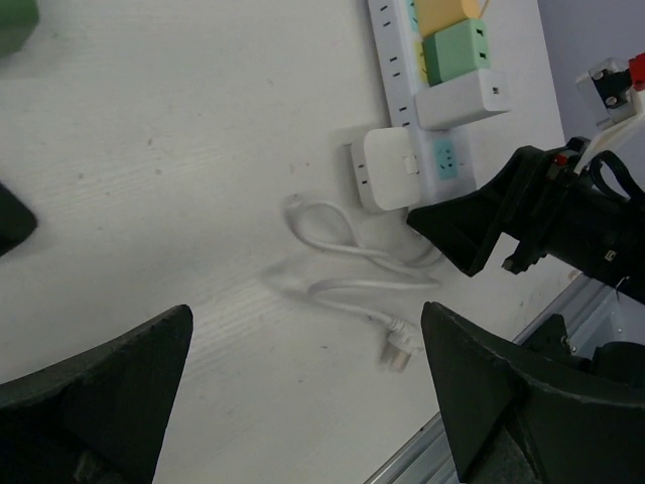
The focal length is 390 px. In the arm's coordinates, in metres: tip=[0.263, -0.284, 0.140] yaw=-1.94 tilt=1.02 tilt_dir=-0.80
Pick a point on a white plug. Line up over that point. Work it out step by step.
White plug: pixel (386, 168)
Spot straight below the gripper: (200, 290)
Gap right in the picture: about 0.141 m
Gap up in the picture: about 0.094 m
Picture right, in the arm's axes = (cos(yaw), sin(yaw)) = (cos(-1.94), sin(-1.94)) = (-0.361, -0.933)
Picture up, in the arm's axes = (-sin(yaw), cos(yaw)) = (0.933, -0.361)
Move = gap right * picture right + gap up * picture up = 0.141 * (-0.361, -0.933) + 0.094 * (0.933, -0.361) = (0.037, -0.165) m
Goal = tip + move = (0.263, -0.284) + (0.037, -0.165) = (0.300, -0.449) m
Length of the move = sqrt(0.037^2 + (-0.165)^2) = 0.169 m
Lined up to begin with (within 0.02 m)? 0.169 >= 0.02, so no
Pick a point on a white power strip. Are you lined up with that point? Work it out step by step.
White power strip: pixel (399, 45)
Spot straight below the gripper: (200, 290)
Gap right in the picture: about 0.152 m
Gap up in the picture: about 0.199 m
Picture right, in the arm's axes = (cos(yaw), sin(yaw)) = (cos(-1.94), sin(-1.94)) = (-0.361, -0.933)
Picture up, in the arm's axes = (-sin(yaw), cos(yaw)) = (0.933, -0.361)
Move = gap right * picture right + gap up * picture up = 0.152 * (-0.361, -0.933) + 0.199 * (0.933, -0.361) = (0.131, -0.214) m
Goal = tip + move = (0.263, -0.284) + (0.131, -0.214) = (0.394, -0.498) m
Length of the move = sqrt(0.131^2 + (-0.214)^2) = 0.251 m
Lined up (within 0.02 m)? 0.251 >= 0.02, so no
